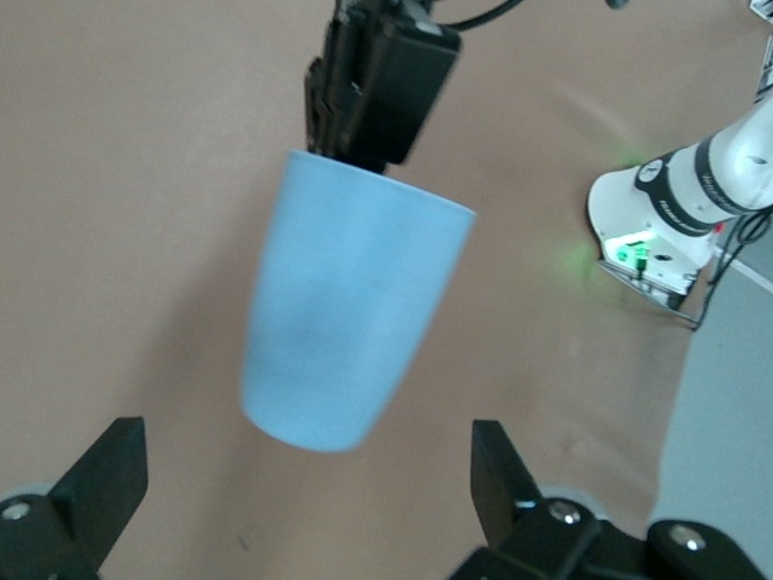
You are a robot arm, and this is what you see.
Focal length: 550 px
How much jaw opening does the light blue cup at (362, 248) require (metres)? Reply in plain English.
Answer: To fit around the light blue cup at (362, 248), the fingers should spread 0.071 m.
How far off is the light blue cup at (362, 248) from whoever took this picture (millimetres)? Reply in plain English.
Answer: The light blue cup at (362, 248) appears at a camera distance of 201 mm.
